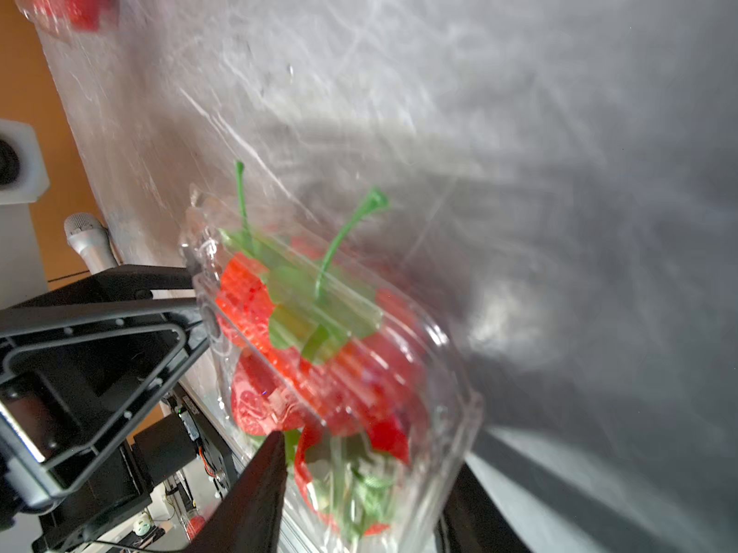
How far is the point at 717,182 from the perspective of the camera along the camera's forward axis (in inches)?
1.92

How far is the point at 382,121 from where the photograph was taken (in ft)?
0.27

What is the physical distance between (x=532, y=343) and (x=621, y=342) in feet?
0.05

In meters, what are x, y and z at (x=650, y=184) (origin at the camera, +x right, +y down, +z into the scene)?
(0.047, -0.014, 0.053)

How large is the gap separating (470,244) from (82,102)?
1.504ft

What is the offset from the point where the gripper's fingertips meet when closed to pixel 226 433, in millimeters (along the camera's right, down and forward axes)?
(-148, 106, 227)

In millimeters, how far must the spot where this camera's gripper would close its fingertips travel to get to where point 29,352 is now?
124

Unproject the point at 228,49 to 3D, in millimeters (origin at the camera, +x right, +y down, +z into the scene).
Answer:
(-55, -84, 118)

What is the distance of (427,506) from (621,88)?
9.0 centimetres

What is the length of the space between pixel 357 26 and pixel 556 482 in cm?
12.1

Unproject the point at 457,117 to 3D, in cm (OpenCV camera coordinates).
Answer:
(2.0, -3.3, 7.0)

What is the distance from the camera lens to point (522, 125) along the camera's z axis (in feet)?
0.20

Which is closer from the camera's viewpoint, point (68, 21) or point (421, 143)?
point (421, 143)

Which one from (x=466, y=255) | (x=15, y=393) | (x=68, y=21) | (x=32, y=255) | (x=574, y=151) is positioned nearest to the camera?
(x=574, y=151)

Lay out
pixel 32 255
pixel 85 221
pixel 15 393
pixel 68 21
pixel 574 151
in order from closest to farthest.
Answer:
pixel 574 151, pixel 15 393, pixel 32 255, pixel 68 21, pixel 85 221

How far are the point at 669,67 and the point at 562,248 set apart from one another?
0.099ft

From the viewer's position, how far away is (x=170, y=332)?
12.8 centimetres

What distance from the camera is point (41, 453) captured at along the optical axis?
108 mm

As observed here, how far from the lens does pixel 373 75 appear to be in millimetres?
80

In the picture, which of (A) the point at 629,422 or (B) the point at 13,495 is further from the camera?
(B) the point at 13,495

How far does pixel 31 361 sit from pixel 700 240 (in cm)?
19.0

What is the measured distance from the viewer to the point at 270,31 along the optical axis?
0.10 meters

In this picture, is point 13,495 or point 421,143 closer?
point 421,143

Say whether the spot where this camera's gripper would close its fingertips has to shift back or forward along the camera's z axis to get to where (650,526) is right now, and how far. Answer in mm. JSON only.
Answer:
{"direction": "back", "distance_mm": 25}

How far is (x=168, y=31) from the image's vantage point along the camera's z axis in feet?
0.48

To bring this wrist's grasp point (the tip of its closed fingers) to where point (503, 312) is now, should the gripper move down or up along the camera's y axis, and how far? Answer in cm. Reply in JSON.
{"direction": "up", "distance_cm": 4.1}

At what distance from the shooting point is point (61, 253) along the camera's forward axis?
19.40 inches
